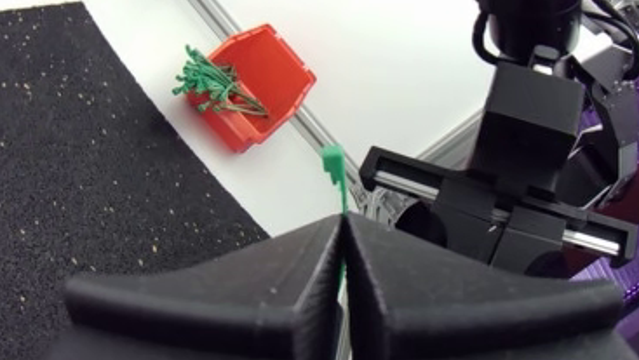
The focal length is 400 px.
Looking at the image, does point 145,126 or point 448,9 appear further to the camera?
point 448,9

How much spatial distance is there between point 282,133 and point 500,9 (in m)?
0.641

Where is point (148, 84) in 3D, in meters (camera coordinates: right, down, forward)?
(-0.246, -0.129, 0.517)

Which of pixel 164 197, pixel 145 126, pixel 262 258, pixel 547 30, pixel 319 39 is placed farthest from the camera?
pixel 319 39

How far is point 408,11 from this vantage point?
0.731m

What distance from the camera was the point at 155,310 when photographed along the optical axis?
0.043 m

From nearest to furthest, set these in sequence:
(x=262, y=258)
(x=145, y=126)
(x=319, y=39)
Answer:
(x=262, y=258) < (x=145, y=126) < (x=319, y=39)

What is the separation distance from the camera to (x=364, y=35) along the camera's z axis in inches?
30.29

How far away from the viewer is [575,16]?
158mm

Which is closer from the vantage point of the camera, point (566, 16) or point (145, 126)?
point (566, 16)

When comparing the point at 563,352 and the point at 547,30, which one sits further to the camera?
the point at 547,30

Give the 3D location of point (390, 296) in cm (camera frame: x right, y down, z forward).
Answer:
(0.9, 1.6, 5.0)

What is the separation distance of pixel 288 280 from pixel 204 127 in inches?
21.64

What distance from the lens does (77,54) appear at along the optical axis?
1.320ft

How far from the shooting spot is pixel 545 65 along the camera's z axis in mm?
167

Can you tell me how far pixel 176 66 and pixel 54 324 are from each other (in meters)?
0.466

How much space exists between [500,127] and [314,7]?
2.284 ft

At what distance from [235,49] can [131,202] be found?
1.064ft

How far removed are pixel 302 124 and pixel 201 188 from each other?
41.3 centimetres

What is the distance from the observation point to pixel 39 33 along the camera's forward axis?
0.359 m

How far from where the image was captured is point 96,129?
1.254 ft

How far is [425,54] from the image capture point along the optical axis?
764mm

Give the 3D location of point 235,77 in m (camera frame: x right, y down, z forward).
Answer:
(-0.157, -0.187, 0.704)
